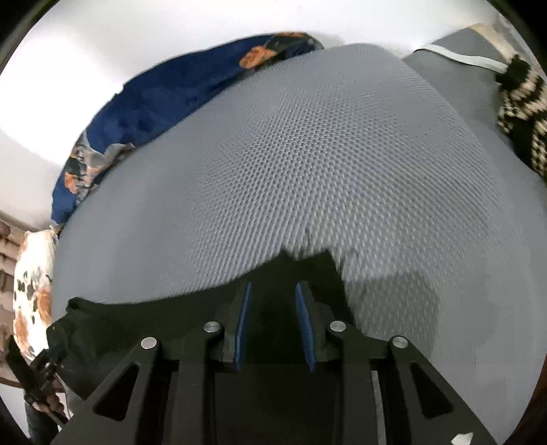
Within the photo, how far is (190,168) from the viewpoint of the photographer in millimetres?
237

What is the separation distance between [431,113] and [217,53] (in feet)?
1.027

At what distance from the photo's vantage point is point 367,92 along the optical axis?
0.174 metres

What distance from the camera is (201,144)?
0.805 feet

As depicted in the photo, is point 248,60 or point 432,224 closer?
point 432,224

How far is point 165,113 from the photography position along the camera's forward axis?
0.931 feet

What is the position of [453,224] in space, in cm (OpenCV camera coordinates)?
(13.0, -0.5, 10.9)

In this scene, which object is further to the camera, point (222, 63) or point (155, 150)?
point (155, 150)

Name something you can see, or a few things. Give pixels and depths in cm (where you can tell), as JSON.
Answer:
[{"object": "floral cloth", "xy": [31, 294]}, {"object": "mesh", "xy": [325, 164]}, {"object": "pants", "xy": [301, 264], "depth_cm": 14.8}]

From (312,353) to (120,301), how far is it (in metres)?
0.271

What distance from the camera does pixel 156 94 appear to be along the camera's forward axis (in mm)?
263

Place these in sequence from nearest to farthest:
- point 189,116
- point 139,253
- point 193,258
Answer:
point 193,258
point 139,253
point 189,116

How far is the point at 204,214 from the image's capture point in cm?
20.1

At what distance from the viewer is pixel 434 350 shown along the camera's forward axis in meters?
0.090

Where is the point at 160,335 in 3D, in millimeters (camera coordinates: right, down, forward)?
(-113, 106, 176)

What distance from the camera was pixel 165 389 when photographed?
0.057 m

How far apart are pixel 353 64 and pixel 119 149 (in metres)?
0.433

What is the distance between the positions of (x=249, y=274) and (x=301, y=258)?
0.140ft
